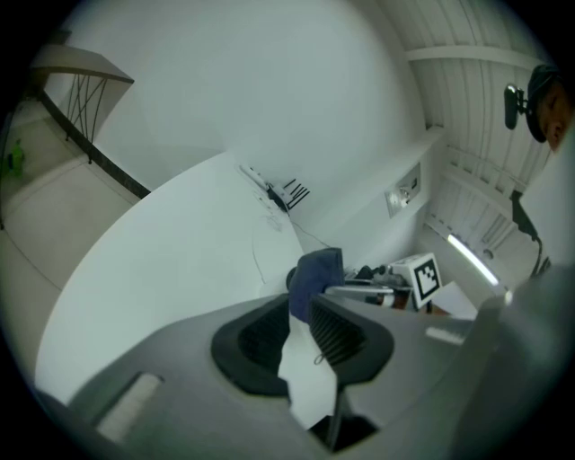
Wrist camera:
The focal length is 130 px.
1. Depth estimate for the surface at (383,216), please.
around 1.355 m
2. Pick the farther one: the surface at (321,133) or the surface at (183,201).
the surface at (321,133)
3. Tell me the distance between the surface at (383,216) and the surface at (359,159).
around 0.688 m
